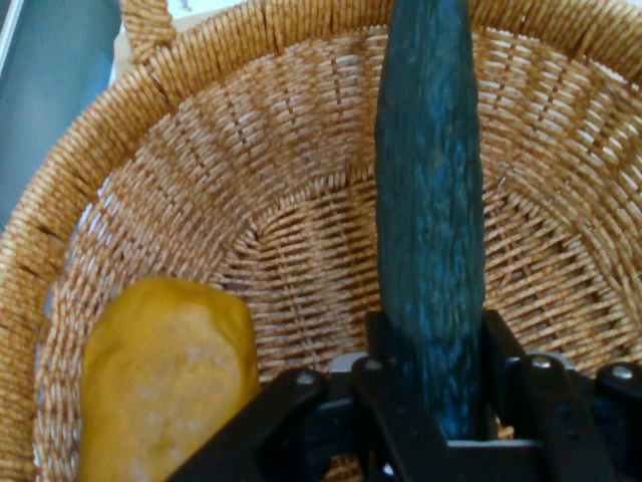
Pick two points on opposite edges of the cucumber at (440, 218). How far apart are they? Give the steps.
True size ≈ 2.9 cm
Endpoints: (376, 221), (482, 217)
Size in the image = sqrt((482 - 376)^2 + (221 - 217)^2) = 106 px
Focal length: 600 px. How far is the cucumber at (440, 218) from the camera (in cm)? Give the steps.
Depth = focal length * true size / size in the image = 600 * 2.9 / 106 = 16.4 cm
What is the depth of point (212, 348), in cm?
19.9
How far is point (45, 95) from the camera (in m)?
0.599
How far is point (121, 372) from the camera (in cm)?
19.1
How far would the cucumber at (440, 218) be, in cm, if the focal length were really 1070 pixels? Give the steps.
Depth = focal length * true size / size in the image = 1070 * 2.9 / 106 = 29.3 cm
